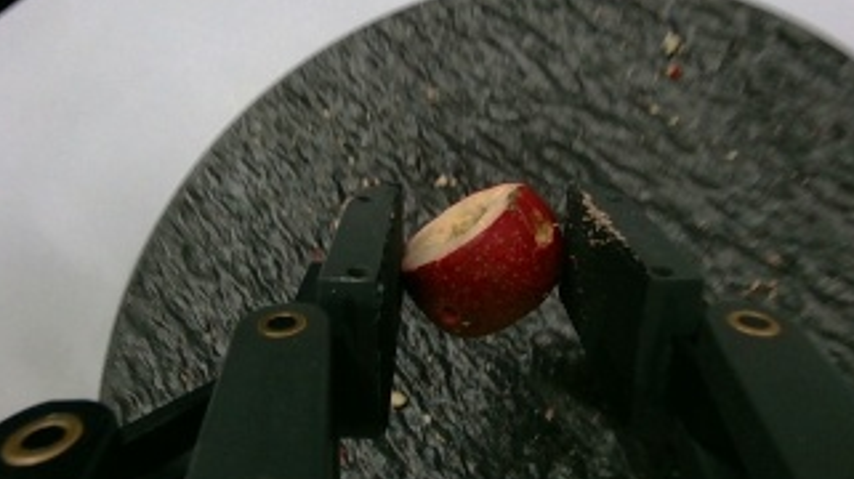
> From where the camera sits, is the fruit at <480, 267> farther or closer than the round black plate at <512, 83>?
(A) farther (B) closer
(B) closer
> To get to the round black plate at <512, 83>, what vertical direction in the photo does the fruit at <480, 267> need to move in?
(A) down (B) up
(B) up
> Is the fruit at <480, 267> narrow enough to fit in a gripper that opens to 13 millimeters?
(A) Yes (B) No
(B) No
